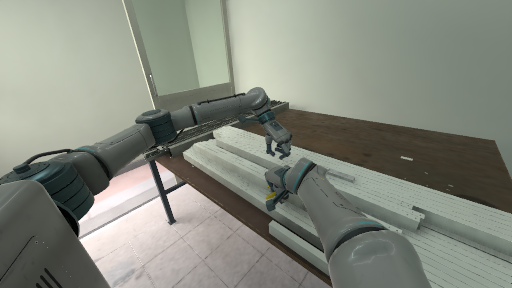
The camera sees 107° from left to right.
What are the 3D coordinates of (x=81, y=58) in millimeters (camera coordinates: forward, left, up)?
(1963, 1785, 875)

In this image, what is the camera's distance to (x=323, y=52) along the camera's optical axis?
162.0cm

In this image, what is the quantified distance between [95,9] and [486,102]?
3290mm

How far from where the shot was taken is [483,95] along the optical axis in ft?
3.672

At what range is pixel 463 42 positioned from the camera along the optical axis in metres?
1.098

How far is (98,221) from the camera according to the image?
5.833 ft

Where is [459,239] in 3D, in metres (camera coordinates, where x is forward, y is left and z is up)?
(0.486, -0.516, -0.242)

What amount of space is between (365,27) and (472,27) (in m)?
0.551

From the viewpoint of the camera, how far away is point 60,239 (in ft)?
0.770

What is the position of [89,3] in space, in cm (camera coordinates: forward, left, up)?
(190.9, 165.7, 139.8)

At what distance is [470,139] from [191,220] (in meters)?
2.003

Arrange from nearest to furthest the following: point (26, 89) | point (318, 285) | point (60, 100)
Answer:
point (318, 285) → point (26, 89) → point (60, 100)

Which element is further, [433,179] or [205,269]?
[205,269]

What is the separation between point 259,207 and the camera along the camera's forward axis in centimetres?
67.4

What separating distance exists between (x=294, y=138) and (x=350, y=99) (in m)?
0.772

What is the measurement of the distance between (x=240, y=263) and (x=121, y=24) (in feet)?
8.819

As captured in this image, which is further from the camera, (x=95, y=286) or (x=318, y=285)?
(x=318, y=285)

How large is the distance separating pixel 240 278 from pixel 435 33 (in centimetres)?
194.9

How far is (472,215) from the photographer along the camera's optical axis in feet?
1.646

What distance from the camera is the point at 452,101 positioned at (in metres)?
1.213

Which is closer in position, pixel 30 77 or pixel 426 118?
pixel 426 118

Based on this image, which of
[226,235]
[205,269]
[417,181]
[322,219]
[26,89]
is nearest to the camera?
[322,219]

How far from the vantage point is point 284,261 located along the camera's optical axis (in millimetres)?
1336
